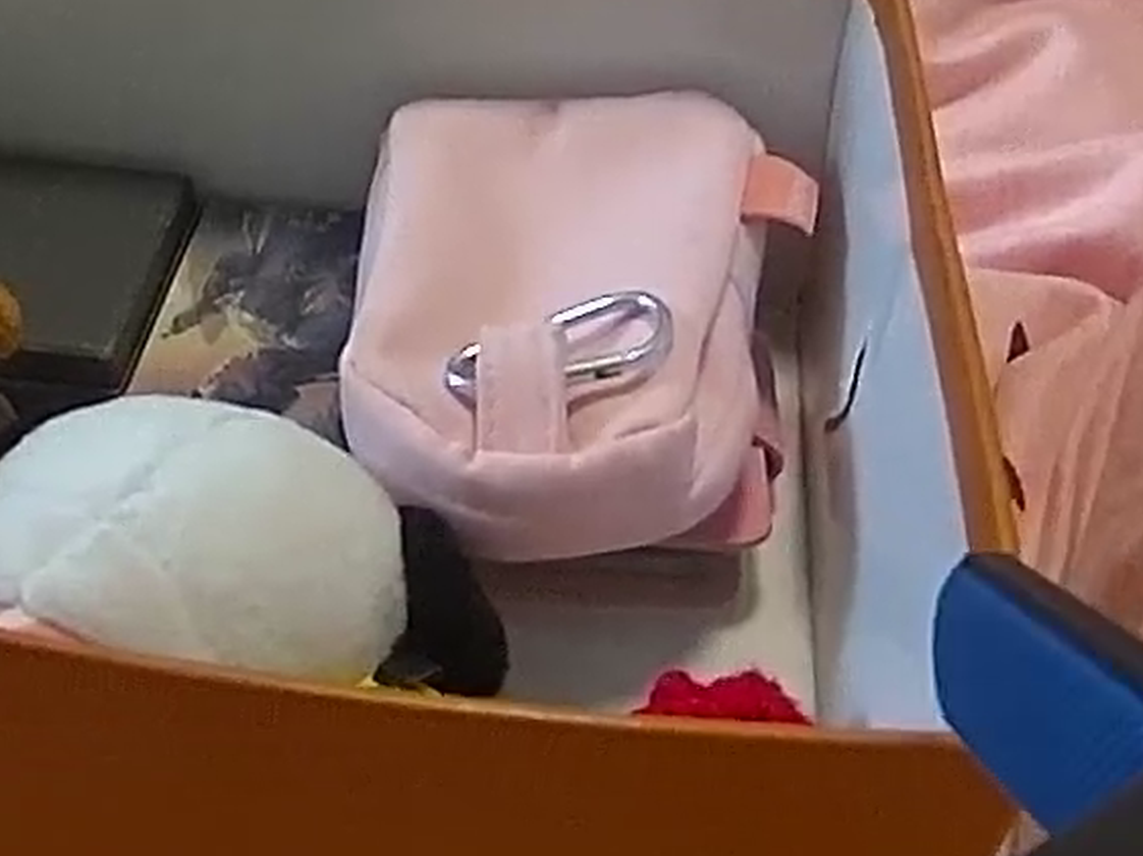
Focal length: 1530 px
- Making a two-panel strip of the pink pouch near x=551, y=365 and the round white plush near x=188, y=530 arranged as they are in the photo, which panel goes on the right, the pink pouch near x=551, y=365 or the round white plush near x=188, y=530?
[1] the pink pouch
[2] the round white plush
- 1
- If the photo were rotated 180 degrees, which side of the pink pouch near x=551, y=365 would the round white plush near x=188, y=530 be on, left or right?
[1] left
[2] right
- 2
